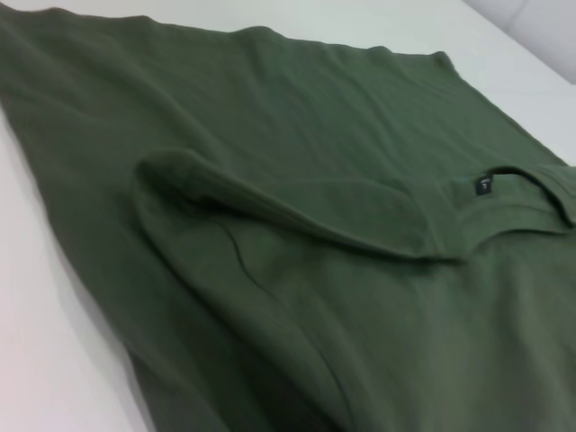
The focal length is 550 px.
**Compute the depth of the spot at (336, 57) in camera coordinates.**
552 mm

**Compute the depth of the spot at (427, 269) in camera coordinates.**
342 mm

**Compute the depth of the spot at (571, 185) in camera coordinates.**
501 mm

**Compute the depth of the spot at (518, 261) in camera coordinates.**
390 mm

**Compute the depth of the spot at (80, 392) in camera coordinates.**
203 mm

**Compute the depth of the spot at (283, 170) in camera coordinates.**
365 mm

